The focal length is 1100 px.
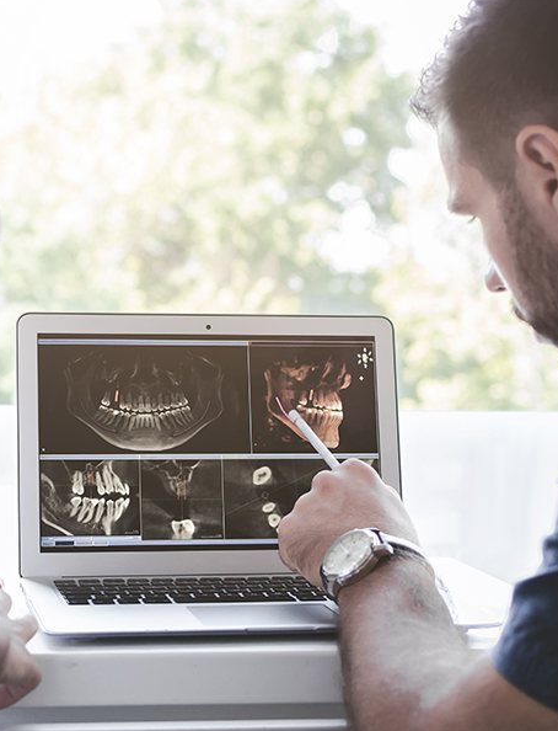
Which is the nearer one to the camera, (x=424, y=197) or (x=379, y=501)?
(x=379, y=501)

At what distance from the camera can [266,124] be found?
21.4 ft

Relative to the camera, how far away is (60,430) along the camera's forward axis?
1161 mm

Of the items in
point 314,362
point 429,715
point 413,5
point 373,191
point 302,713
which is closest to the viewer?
point 429,715

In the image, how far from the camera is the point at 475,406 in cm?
620

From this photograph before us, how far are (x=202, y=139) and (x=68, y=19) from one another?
100 centimetres

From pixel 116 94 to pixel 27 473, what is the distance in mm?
5577

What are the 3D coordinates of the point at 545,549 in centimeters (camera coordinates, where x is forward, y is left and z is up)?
(71, -17, -12)

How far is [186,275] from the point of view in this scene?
651 cm

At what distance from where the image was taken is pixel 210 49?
658 cm

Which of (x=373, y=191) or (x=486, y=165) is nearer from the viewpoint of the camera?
(x=486, y=165)

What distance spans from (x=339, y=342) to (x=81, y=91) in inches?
213

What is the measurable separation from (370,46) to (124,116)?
1509mm

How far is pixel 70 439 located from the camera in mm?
1158

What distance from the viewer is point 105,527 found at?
114 cm

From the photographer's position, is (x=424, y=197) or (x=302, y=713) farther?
(x=424, y=197)

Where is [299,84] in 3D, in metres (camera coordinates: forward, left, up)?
(6.59, -0.12, 1.69)

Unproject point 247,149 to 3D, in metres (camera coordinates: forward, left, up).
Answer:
(6.44, 0.18, 1.27)

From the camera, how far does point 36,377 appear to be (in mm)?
1171

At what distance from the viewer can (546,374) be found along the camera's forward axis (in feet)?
19.9

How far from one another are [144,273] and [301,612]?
5583 millimetres

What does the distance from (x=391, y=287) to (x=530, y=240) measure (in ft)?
17.8

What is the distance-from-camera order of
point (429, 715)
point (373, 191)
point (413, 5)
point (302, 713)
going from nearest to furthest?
point (429, 715) → point (302, 713) → point (413, 5) → point (373, 191)
